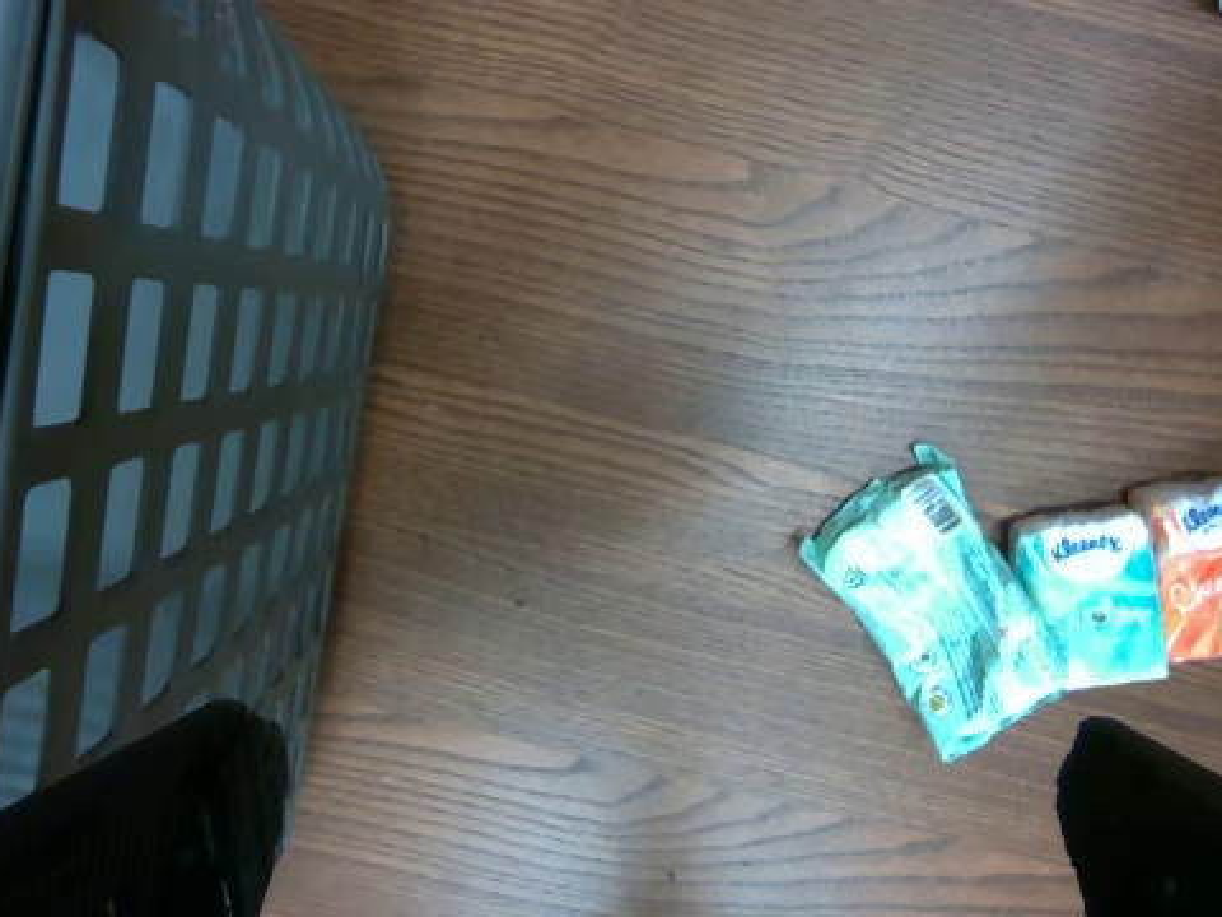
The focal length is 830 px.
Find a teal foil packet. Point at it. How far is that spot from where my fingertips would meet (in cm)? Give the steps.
Where the fingertips would meet: at (658, 754), depth ≈ 9.5 cm
Teal foil packet: at (902, 556), depth ≈ 35.7 cm
Forward = object depth − fingertip depth = 35.7 − 9.5 = 26.2 cm
Right of the fingertips ≈ 10.3 cm
Down from the fingertips ≈ 0.7 cm
Straight-line distance = √(forward² + right² + down²) = √(26.2² + 10.3² + 0.7²) = 28.2 cm
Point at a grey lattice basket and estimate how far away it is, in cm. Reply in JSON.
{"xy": [207, 207], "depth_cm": 17.4}
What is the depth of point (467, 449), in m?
0.38
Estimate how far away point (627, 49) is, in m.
0.35
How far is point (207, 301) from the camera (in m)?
0.18
